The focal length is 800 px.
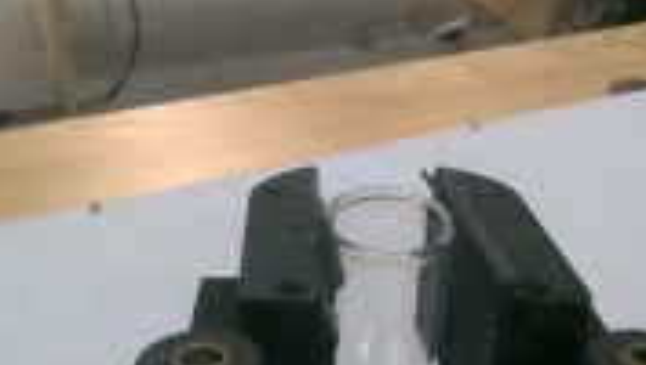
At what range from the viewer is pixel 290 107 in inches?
18.17

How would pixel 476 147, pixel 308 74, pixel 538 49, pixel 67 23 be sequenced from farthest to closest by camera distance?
pixel 308 74, pixel 67 23, pixel 538 49, pixel 476 147

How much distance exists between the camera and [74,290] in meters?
0.304

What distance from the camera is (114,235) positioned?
0.331m

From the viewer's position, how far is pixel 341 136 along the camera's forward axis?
0.442m

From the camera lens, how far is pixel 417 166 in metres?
0.388

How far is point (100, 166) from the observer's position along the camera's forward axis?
402 mm

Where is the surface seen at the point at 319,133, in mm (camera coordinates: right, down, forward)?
(-2, -27, 442)

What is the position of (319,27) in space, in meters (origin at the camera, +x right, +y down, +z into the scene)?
(-0.011, -0.390, 2.033)

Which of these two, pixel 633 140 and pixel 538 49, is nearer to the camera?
pixel 633 140

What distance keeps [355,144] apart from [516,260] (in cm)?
35.2

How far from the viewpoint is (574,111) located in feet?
1.456

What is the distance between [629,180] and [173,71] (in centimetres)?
150.6

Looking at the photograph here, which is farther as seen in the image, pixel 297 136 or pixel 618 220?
pixel 297 136

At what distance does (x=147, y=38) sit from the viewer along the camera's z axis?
1.916m

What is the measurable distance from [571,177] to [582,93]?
5.12 inches

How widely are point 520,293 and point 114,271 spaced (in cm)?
25.7
